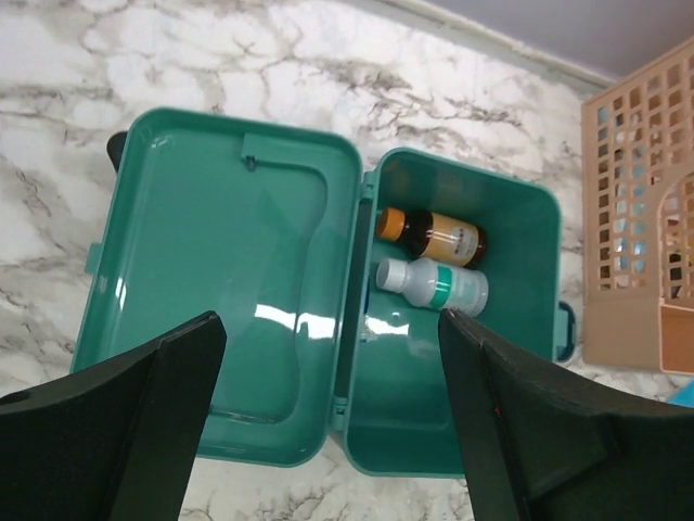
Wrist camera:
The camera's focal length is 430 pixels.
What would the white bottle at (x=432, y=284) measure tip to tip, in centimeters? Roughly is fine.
10 cm
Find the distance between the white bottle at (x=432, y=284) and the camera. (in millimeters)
373 mm
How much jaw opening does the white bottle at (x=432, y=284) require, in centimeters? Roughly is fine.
4 cm
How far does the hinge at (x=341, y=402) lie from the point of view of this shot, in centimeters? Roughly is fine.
25 cm
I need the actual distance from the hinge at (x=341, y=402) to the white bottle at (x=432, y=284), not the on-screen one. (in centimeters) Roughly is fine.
16 cm
